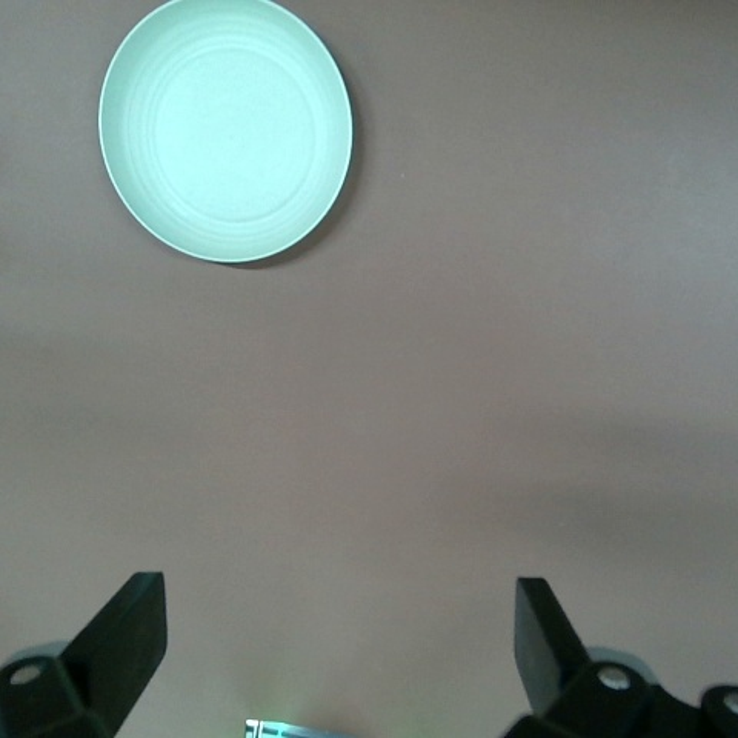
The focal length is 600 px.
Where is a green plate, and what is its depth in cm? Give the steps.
Position in the image: (225, 123)
Endpoints: (100, 131), (351, 131)
Size in the image = 351 - 100 = 251 px
Physical size: about 22.7 cm
Depth = focal length * physical size / size in the image = 600 * 22.7 / 251 = 54.3 cm
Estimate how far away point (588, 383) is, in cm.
57.4
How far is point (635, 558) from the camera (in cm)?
60.6
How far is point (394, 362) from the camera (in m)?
0.580
